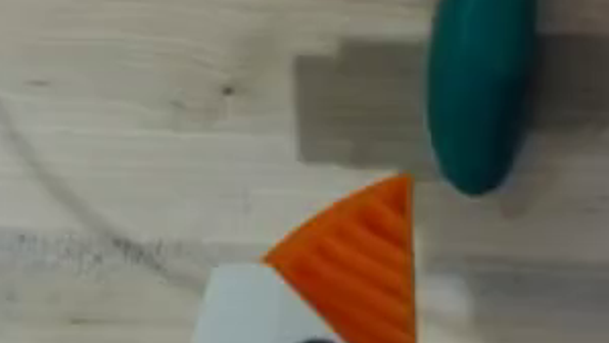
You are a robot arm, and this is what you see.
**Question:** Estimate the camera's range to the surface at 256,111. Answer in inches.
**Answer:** I'd say 10.8 inches.

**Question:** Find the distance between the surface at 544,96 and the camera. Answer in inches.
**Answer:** The surface at 544,96 sits about 10.0 inches away.

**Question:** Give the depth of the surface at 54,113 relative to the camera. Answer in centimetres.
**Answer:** Roughly 28.6 centimetres from the viewpoint.

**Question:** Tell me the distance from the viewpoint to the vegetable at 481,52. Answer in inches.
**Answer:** Around 8.9 inches.

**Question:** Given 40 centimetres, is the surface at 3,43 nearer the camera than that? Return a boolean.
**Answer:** true

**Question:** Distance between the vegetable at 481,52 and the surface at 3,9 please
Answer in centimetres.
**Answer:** It's about 16.7 centimetres.

